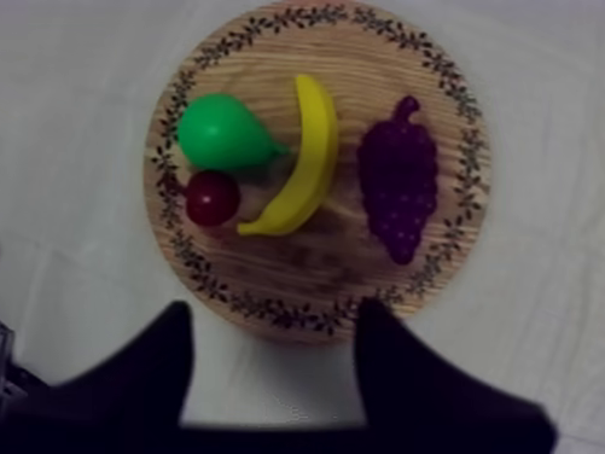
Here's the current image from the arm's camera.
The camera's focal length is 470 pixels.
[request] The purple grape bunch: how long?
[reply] Physically, the purple grape bunch is about 125 mm in length.
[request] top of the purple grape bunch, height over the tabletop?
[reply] The top of the purple grape bunch is 51 mm above the tabletop.
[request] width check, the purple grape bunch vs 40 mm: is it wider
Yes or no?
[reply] yes
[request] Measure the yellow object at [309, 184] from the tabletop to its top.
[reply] As it sits, the yellow object at [309, 184] is 37 mm tall.
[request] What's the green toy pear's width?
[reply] The breadth of the green toy pear is about 69 mm.
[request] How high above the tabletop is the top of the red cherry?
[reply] Measured up from the tabletop, the highest point of the red cherry is at 40 mm.
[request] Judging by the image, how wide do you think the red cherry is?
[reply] A gripper closing on the red cherry needs an opening of about 46 mm.
